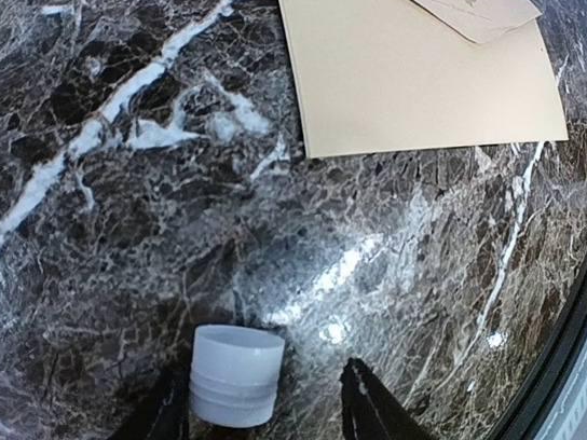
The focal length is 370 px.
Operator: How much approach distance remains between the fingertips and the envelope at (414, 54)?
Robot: Approximately 91 mm.
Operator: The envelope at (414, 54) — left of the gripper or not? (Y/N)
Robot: N
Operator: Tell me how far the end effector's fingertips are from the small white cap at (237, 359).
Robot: Around 18 mm to the small white cap at (237, 359).
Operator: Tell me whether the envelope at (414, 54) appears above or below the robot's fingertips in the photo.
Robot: In the photo, the envelope at (414, 54) is above the robot's fingertips.
